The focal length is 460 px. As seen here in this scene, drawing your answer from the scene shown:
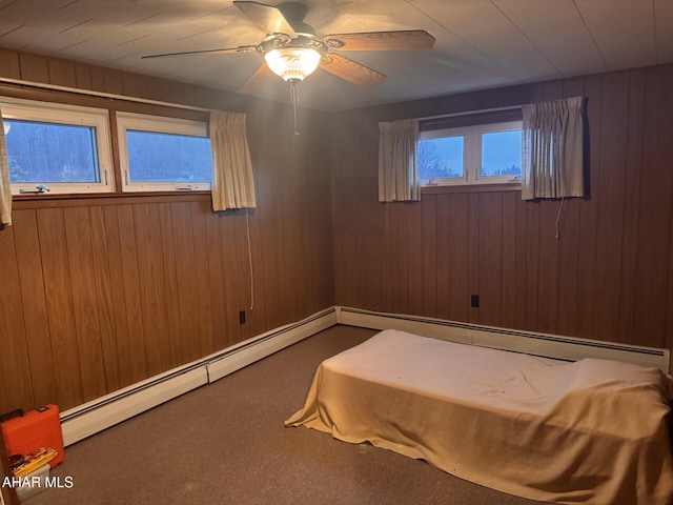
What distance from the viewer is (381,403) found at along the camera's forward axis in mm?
2570

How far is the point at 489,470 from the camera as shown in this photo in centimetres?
225

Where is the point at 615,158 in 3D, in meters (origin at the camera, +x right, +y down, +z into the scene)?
(2.10, -0.71, 3.43)

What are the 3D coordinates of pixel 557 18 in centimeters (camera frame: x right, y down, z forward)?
(110, -116, 226)

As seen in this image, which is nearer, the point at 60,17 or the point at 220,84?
the point at 60,17

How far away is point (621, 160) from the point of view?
3.40 m

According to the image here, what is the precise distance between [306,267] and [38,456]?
2.71 meters

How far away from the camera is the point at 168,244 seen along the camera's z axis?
3295mm

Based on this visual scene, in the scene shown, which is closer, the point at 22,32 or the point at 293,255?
the point at 22,32

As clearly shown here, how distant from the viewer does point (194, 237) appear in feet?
11.4

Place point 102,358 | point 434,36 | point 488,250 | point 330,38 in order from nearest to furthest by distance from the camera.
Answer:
point 330,38 → point 434,36 → point 102,358 → point 488,250

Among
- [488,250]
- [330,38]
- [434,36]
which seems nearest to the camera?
[330,38]

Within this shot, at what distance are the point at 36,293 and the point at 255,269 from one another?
5.65 feet

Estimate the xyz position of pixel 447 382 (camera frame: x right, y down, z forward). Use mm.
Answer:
(610, 714, 2510)

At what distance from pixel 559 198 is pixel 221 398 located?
9.93 feet

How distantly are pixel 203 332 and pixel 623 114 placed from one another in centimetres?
357

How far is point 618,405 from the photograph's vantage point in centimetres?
201

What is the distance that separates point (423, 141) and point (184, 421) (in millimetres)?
3121

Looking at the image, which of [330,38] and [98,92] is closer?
[330,38]

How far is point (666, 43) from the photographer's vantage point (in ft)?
8.91

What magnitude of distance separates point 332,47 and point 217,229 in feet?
6.36

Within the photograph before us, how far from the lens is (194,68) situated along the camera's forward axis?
298 cm

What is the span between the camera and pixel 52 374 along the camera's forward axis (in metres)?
2.69
